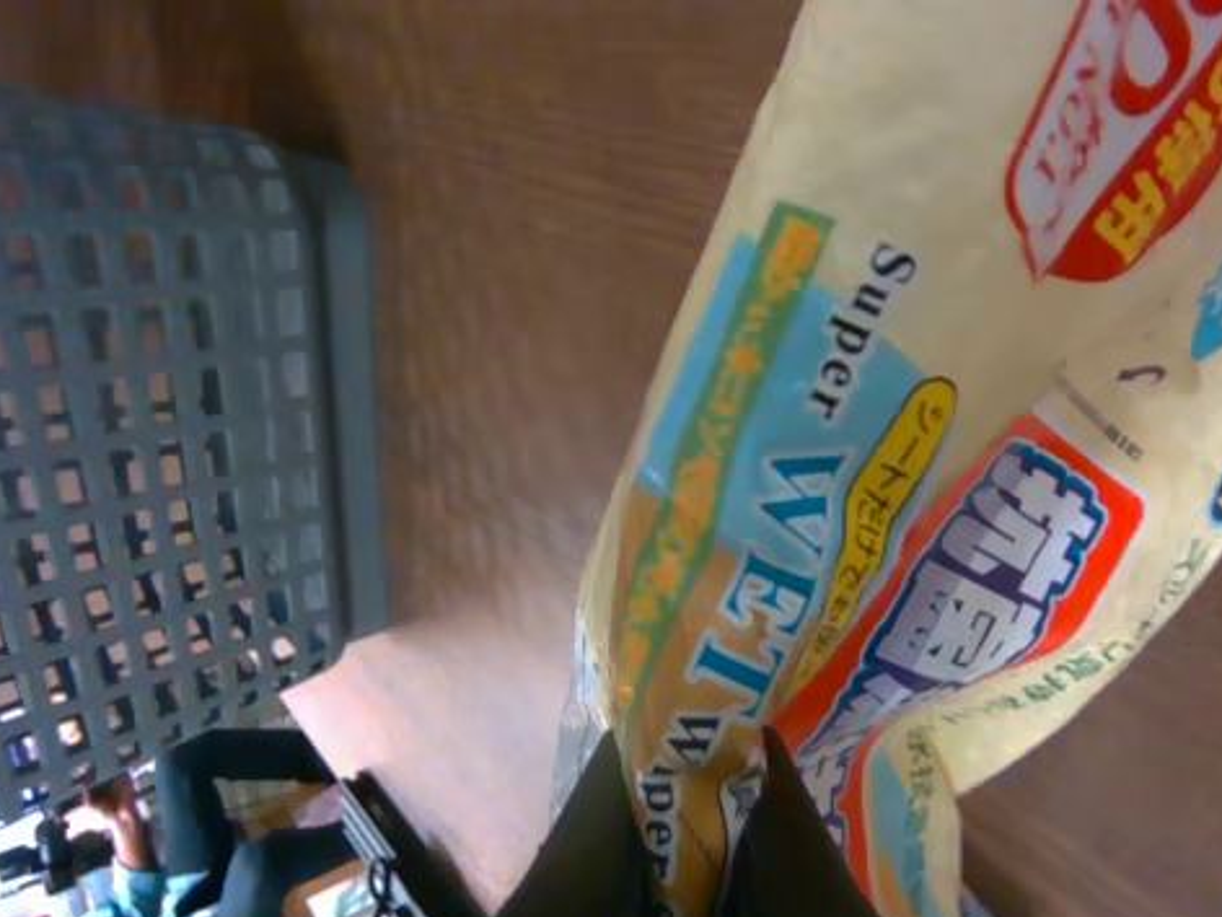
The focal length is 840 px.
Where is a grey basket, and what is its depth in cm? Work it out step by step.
Location: (120, 584)
Endpoints: (125, 112), (125, 762)
Apparent size = 762 - 112 = 650 px
Actual size: about 35.3 cm
Depth = focal length * actual size / apparent size = 840 * 35.3 / 650 = 45.6 cm
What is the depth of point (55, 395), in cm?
39.4
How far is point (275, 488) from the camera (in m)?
0.492
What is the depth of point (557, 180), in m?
0.352
